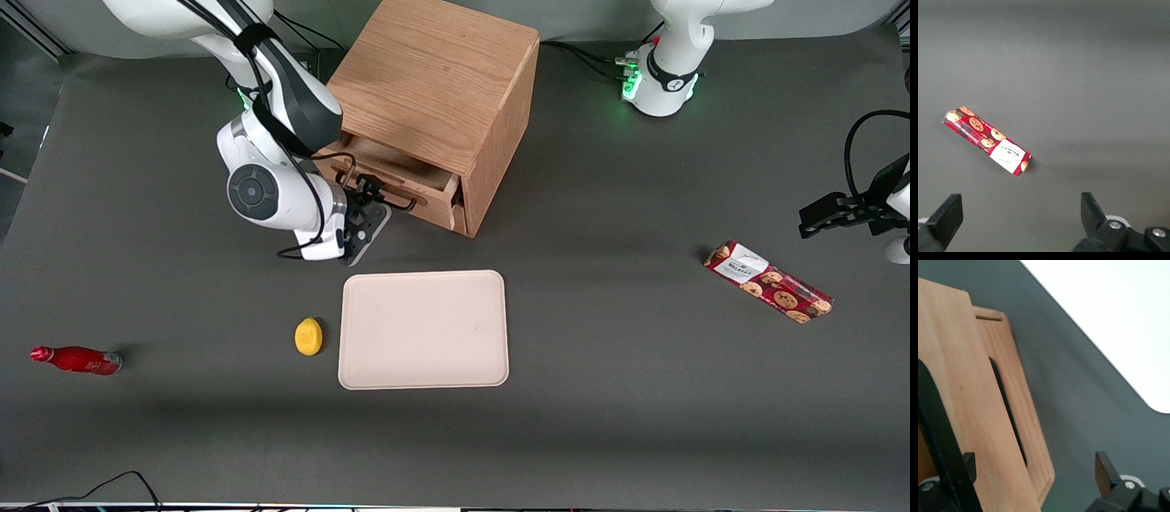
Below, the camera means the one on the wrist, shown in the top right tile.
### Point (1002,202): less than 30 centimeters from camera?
no

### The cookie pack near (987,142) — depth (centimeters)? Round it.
Close to 49 centimeters.

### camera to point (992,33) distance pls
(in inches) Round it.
Somewhere near 20 inches.

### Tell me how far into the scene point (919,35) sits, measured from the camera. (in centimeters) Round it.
Roughly 50 centimeters.

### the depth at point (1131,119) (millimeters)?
Its depth is about 560 millimeters.

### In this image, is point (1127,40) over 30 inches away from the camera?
no

